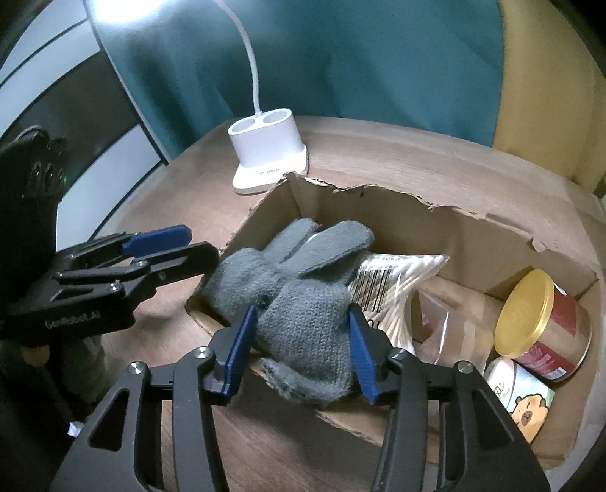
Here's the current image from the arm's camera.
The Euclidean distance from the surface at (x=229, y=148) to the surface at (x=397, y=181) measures 31.4cm.
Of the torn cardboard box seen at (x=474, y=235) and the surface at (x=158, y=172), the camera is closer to the torn cardboard box seen at (x=474, y=235).
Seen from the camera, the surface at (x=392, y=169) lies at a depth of 25.9cm.
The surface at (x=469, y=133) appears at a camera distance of 25.7cm.
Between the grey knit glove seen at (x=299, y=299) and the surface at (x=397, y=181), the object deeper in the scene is the surface at (x=397, y=181).
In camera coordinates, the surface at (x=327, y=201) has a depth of 17.1cm.
